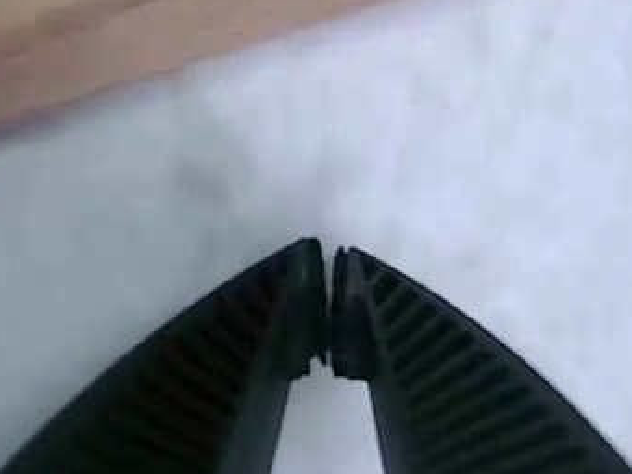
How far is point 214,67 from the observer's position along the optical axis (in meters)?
0.142

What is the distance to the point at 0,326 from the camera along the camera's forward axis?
5.72 inches

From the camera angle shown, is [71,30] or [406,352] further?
[71,30]

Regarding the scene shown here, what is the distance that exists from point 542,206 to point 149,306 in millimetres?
71

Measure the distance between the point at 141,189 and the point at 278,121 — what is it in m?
0.026

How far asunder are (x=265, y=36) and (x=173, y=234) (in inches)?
1.49

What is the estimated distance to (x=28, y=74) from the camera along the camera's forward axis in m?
0.131

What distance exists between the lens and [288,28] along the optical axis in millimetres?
131

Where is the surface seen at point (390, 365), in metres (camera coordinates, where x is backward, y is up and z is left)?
(-0.107, -0.016, -0.009)

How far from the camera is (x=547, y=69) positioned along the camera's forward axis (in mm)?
145

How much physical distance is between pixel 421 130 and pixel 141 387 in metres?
0.067

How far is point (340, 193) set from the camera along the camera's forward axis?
146 mm

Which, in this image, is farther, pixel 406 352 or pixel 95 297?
pixel 95 297

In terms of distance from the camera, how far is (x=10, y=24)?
136mm

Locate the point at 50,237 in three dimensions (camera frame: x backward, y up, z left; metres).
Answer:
(-0.144, 0.000, 0.044)

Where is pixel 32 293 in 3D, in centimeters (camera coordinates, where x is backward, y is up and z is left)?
(-14.5, -0.9, 4.7)

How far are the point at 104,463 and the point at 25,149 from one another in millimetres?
67

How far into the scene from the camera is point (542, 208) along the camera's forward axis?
0.486 feet

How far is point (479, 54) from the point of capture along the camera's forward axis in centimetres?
14.4

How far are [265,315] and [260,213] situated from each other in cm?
3.0

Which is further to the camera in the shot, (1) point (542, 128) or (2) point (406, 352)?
(1) point (542, 128)
